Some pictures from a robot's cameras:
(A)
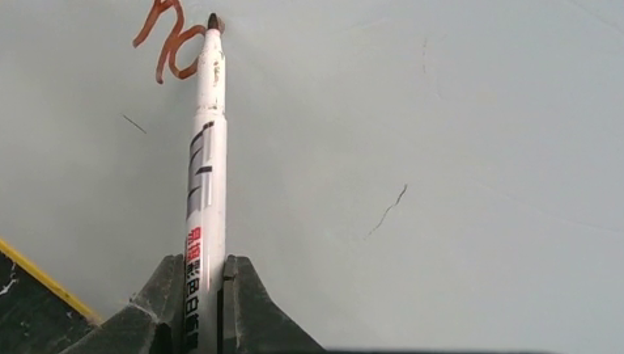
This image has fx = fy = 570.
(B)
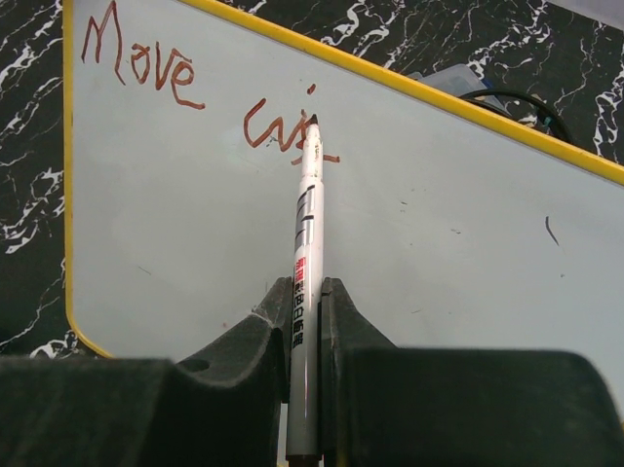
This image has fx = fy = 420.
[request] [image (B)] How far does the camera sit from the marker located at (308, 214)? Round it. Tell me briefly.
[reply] 0.16 meters from the camera.
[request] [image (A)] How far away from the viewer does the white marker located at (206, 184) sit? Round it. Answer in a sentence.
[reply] It's roughly 0.14 meters from the lens.
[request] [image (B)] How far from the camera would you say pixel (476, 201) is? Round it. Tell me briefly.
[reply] Around 0.18 meters.
